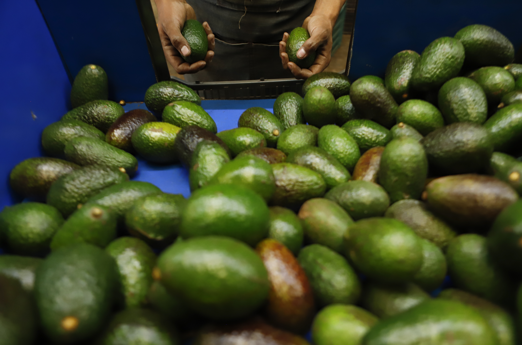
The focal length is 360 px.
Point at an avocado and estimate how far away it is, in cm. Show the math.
Location: (214, 275)
Edge pixels: (158, 258), (268, 293)
Span in pixels = sqrt((268 - 158)**2 + (293 - 258)**2) = 115 px
Actual span ~ 10.0 cm
Depth = focal length * actual span / span in pixels = 360 * 10.0 / 115 = 31.3 cm
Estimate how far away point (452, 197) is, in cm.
40.1
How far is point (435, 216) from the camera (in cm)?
42.2
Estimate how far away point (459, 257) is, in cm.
37.9
